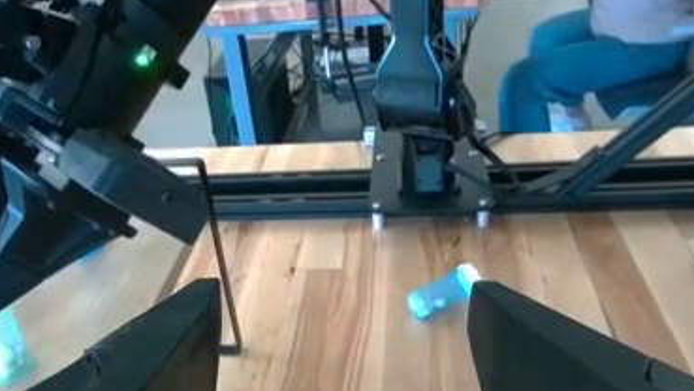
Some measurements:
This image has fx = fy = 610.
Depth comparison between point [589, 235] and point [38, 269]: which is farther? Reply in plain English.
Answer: Farther: point [589, 235]
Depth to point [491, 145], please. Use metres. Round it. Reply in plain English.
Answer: 0.77 m, roughly.
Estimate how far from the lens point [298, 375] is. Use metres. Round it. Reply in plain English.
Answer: Somewhere near 0.47 m.
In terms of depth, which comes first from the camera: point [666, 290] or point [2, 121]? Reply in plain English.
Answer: Point [2, 121], it seems.
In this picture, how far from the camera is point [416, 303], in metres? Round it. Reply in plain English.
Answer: About 0.51 m.
